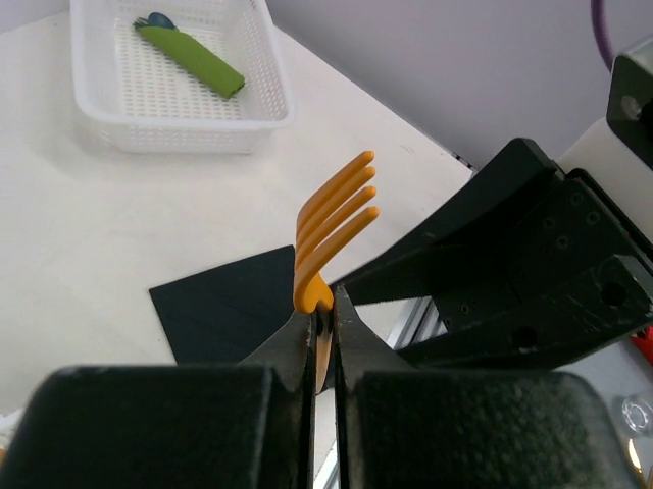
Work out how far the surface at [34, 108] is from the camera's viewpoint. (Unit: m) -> About 0.524 m from the camera.
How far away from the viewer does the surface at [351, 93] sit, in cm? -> I'd say 77.2 cm.
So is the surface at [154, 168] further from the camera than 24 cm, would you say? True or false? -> true
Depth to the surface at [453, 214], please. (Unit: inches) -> The surface at [453, 214] sits about 7.1 in away.
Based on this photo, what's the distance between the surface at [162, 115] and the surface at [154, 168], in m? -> Around 0.097 m.
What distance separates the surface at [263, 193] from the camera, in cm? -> I'd say 59.2 cm.
